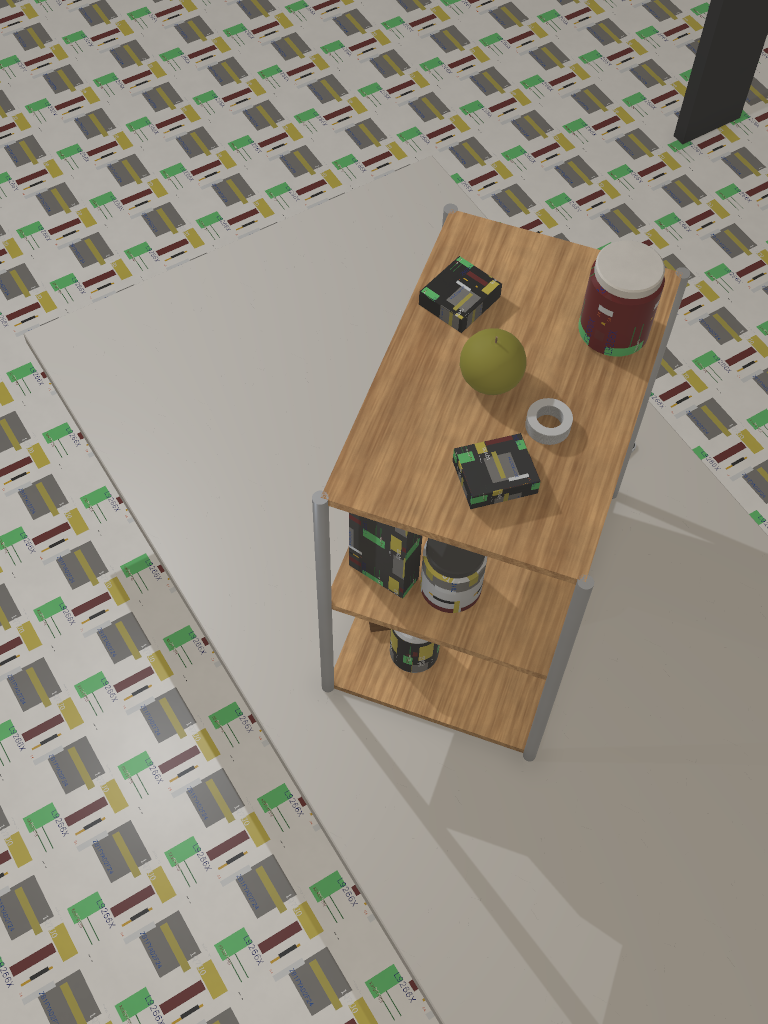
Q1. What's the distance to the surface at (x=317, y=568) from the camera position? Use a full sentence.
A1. In this image, the depth of the surface at (x=317, y=568) is roughly 5.3 feet.

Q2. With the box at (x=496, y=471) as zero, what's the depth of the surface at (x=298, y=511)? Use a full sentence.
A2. The offset in depth of the surface at (x=298, y=511) relative to the box at (x=496, y=471) is 2.1 feet.

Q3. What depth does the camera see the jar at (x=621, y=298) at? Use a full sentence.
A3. The jar at (x=621, y=298) appears at a camera distance of 5.0 feet.

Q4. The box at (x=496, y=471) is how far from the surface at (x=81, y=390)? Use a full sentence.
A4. The Euclidean distance from the surface at (x=81, y=390) to the box at (x=496, y=471) measures 3.3 feet.

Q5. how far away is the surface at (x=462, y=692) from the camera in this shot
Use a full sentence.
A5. The distance between the lens and the surface at (x=462, y=692) is 6.3 feet.

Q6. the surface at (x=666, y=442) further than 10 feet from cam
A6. Nope

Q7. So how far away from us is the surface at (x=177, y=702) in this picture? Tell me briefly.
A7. The camera depth at the surface at (x=177, y=702) is 8.8 feet.

